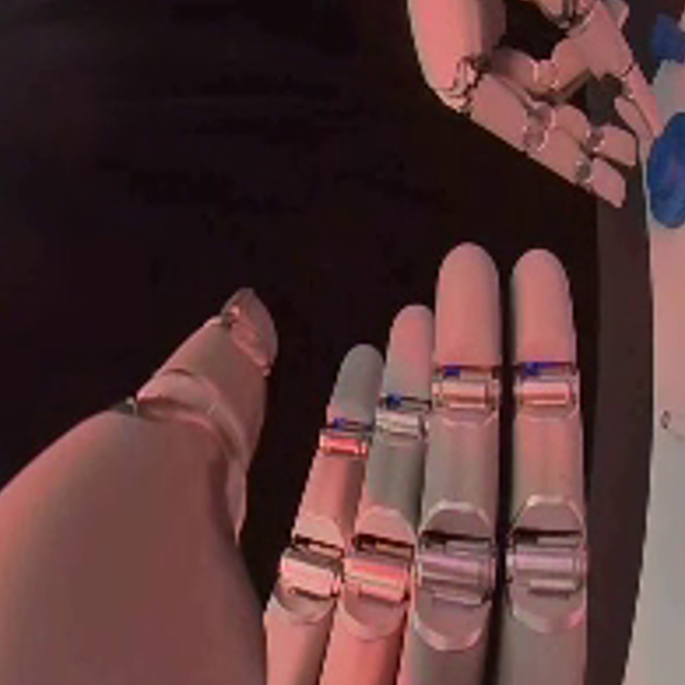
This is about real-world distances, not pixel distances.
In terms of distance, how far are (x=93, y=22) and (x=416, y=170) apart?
75.1 cm

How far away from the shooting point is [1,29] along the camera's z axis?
97.4 cm

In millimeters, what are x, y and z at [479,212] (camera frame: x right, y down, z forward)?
(183, -139, 636)

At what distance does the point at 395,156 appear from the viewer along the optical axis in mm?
671

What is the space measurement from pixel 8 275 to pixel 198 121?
0.373m

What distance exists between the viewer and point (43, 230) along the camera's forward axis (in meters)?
0.685

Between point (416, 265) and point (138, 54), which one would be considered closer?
point (416, 265)

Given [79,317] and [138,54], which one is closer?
[79,317]

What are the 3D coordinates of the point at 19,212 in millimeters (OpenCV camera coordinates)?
(-547, -209, 709)

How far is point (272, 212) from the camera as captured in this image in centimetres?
65.2

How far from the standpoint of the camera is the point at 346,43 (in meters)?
0.754

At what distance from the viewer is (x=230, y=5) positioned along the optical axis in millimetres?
822

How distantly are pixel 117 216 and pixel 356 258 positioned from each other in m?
0.363

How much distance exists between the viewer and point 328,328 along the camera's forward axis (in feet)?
1.936

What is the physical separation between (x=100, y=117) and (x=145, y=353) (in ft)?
1.359

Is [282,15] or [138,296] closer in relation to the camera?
[138,296]

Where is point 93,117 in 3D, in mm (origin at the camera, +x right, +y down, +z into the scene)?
(-423, -344, 762)

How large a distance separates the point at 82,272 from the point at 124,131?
0.737 feet

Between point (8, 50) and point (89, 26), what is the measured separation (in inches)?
10.60

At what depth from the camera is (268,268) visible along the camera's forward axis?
2.042 feet

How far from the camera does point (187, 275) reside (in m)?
0.625
